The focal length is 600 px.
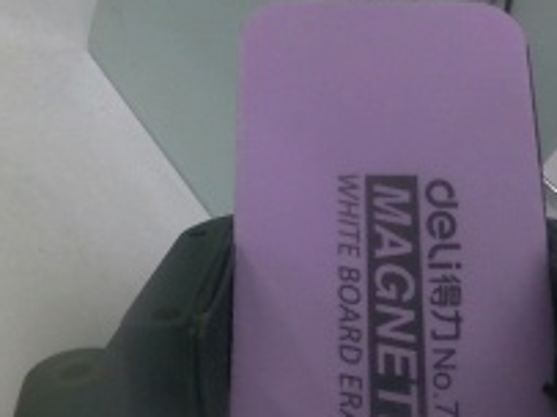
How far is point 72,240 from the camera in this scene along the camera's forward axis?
23.6 cm

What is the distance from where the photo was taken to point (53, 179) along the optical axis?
10.01 inches

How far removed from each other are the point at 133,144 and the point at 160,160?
15 millimetres

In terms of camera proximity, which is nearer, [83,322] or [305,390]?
[305,390]

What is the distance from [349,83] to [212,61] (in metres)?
0.151

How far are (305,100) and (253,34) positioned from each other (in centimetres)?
1.4

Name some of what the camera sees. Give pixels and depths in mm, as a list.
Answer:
- purple eraser [390, 281]: 86 mm

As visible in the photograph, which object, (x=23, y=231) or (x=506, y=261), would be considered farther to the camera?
(x=23, y=231)

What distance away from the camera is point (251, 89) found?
95 mm

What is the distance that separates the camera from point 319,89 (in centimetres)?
9.4

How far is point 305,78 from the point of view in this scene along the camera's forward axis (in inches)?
3.72

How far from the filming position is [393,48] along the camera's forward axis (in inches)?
3.70

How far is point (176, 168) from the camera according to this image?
263mm

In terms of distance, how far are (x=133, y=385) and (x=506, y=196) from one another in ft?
0.191

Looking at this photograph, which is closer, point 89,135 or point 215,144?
point 215,144

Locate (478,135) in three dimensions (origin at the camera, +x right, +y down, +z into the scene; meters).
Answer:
(0.031, -0.011, 0.089)

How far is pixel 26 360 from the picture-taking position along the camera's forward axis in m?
0.204

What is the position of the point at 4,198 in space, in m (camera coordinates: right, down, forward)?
(-0.107, -0.004, 0.246)
